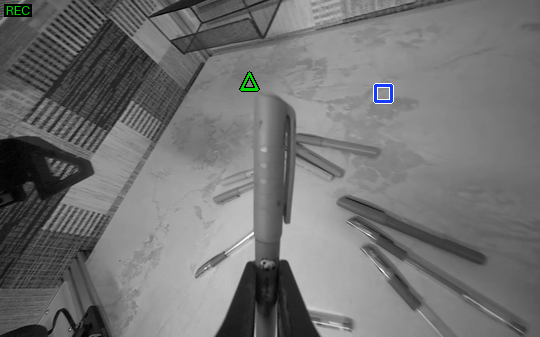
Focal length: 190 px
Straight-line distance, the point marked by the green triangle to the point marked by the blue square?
315 mm or so.
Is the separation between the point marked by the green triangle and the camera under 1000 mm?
Yes.
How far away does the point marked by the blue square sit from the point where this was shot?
The point marked by the blue square sits about 297 mm away.
